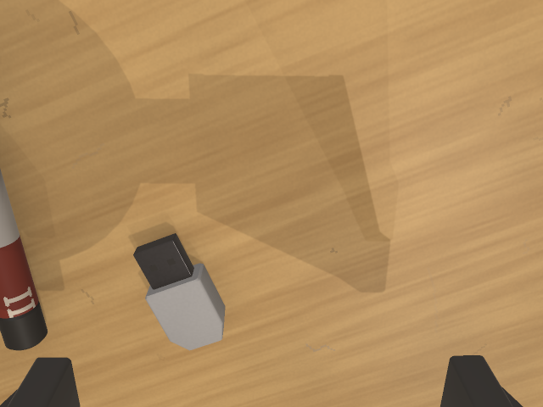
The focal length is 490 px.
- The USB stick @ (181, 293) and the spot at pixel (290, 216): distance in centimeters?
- The distance is about 3.6 centimeters.
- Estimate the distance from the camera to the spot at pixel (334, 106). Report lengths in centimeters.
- It's 12.3 centimeters away.
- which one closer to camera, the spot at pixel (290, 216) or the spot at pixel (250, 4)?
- It looks like the spot at pixel (250, 4) is nearer.
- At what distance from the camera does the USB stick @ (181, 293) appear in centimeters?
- Around 13.3 centimeters.
